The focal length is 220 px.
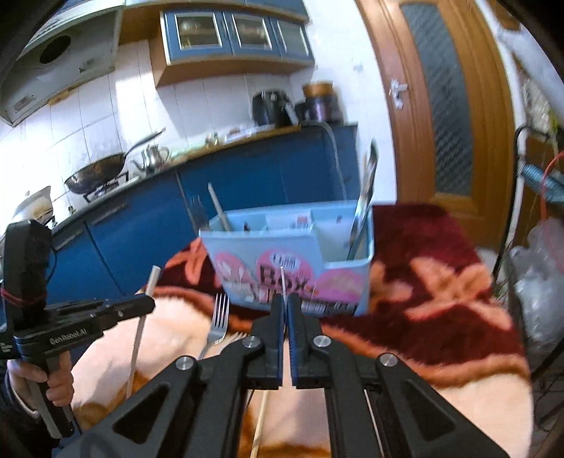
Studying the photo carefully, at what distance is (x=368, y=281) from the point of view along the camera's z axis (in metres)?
0.204

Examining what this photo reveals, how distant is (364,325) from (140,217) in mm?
741

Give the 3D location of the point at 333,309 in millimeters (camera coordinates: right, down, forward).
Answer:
(56, 71, 225)

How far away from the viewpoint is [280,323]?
9.4cm

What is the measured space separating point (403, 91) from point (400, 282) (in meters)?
1.257

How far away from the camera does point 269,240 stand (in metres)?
0.201

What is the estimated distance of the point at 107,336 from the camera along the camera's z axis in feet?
0.819

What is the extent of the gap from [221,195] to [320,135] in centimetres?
69.9

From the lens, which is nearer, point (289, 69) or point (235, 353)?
point (235, 353)

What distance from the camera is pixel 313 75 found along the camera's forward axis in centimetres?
128.2

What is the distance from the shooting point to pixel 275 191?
100.6 centimetres

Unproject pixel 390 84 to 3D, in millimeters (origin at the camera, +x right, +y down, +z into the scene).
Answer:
(642, -952, 901)

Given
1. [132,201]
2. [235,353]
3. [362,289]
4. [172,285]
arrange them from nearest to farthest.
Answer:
[235,353] < [362,289] < [172,285] < [132,201]

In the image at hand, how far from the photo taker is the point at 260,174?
3.039ft

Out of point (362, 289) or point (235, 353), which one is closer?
point (235, 353)

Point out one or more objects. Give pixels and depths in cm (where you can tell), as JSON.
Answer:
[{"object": "chopstick", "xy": [141, 328]}, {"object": "light blue utensil box", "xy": [293, 254], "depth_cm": 20.1}]

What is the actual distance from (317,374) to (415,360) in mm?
148

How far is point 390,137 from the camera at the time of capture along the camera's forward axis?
3.879 ft
